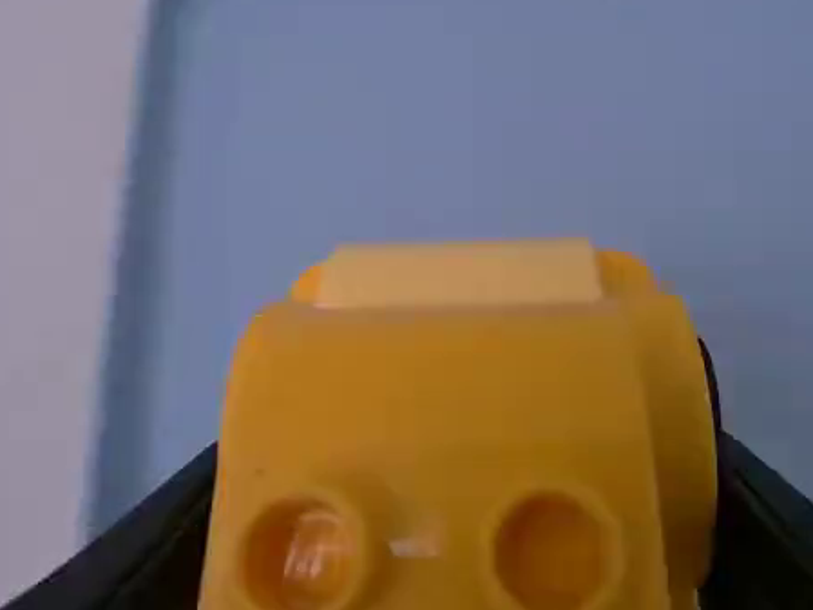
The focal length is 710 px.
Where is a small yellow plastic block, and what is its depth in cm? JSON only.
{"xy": [466, 442], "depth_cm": 6.7}
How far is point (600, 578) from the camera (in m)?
0.063
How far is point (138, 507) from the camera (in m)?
0.072
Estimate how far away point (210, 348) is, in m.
0.174
